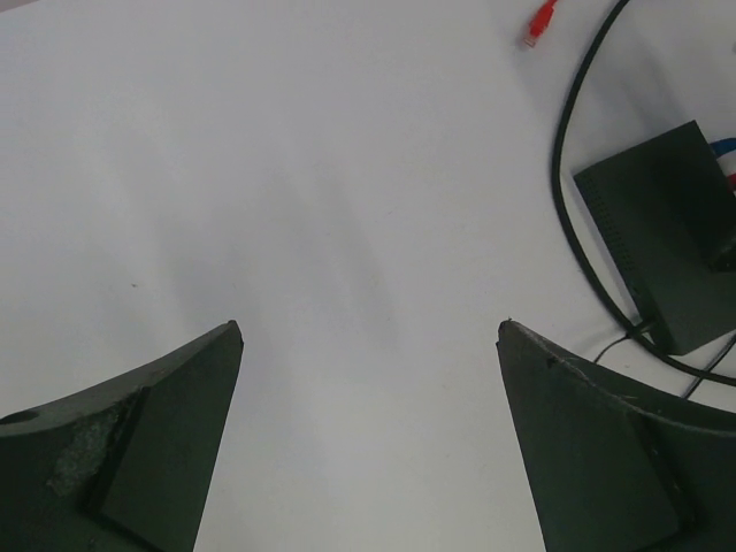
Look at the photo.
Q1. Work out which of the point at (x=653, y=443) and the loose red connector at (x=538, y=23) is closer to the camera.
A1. point at (x=653, y=443)

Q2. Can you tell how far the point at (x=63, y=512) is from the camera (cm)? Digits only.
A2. 6.7

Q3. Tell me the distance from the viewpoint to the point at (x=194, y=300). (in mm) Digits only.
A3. 326

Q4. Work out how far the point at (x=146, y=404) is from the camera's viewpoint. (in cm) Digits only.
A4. 8.8

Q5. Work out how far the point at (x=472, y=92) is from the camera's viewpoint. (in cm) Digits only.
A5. 35.8

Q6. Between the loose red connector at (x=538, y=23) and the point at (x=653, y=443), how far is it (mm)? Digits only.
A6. 385

